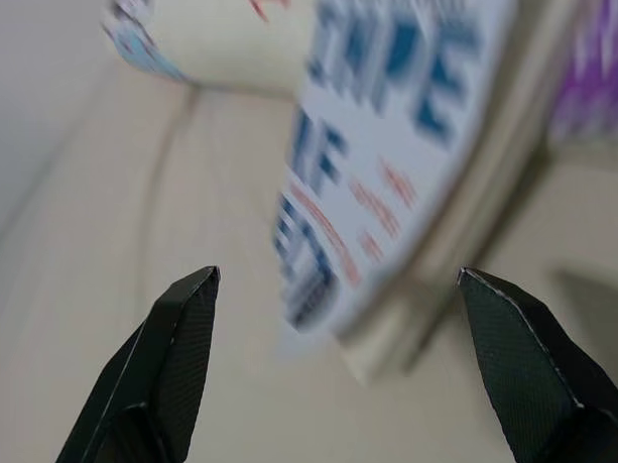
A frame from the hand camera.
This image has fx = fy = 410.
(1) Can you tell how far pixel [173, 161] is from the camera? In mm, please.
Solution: About 451 mm
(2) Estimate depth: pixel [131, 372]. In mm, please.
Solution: About 70 mm
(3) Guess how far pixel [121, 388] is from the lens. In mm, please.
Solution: About 68 mm
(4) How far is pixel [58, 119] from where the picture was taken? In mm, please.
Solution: About 861 mm
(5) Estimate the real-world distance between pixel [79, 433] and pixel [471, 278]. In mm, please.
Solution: About 89 mm
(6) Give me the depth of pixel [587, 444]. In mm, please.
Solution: About 68 mm
